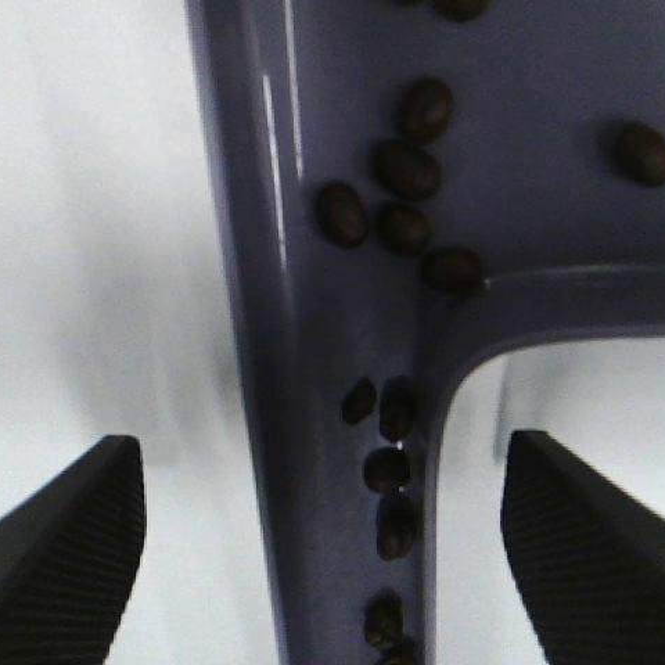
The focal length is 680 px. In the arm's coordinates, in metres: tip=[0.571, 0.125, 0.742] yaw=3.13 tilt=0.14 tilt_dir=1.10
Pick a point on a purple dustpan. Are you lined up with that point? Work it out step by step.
Purple dustpan: pixel (532, 153)
Going straight down, the gripper lands at: (326, 403)
Error right in the picture ≈ 0.033 m
Error up in the picture ≈ 0.053 m
Picture right, in the arm's axes = (cos(yaw), sin(yaw)) = (cos(3.13), sin(3.13)) = (-1.000, 0.012)
Picture up, in the arm's axes = (-sin(yaw), cos(yaw)) = (-0.012, -1.000)
Move = error right × picture right + error up × picture up = 0.033 × (-1.000, 0.012) + 0.053 × (-0.012, -1.000) = (-0.034, -0.053) m
Goal = tip + move = (0.571, 0.125) + (-0.034, -0.053) = (0.537, 0.072) m
Length of the move = √((-0.034)² + (-0.053)²) = 0.063 m
Lined up (within 0.02 m)? 0.063 ≥ 0.02, so no
